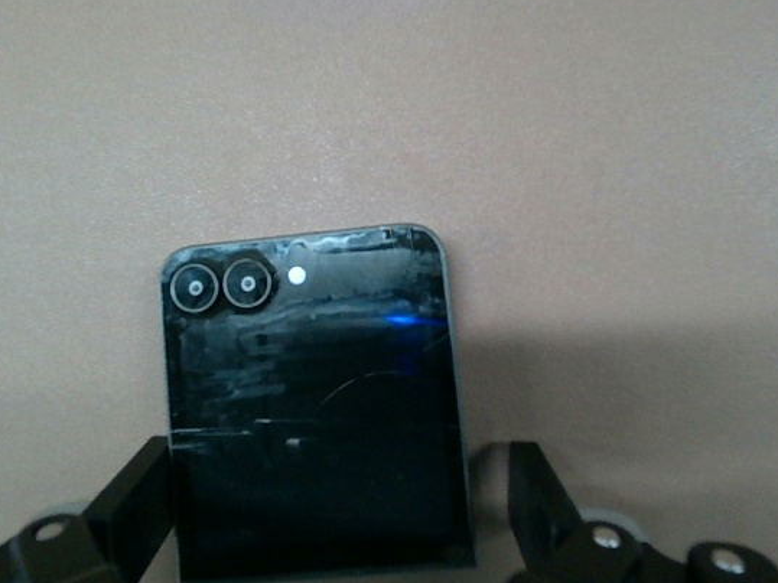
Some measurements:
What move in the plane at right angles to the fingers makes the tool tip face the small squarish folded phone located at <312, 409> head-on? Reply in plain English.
The end effector points straight at the small squarish folded phone located at <312, 409> after shifting 0.7 cm to the left and 2.6 cm up.

